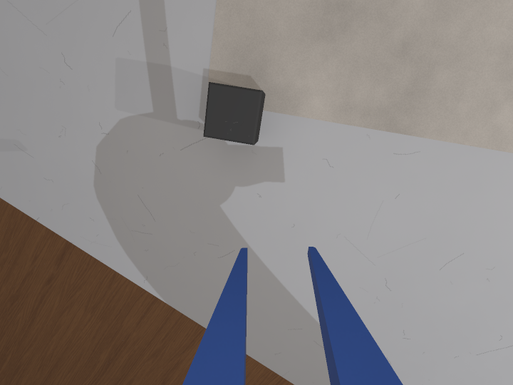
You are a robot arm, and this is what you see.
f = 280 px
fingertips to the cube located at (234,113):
8.8 centimetres.
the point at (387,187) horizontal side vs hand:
Right.
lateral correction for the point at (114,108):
Left.
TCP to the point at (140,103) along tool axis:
11.7 centimetres.
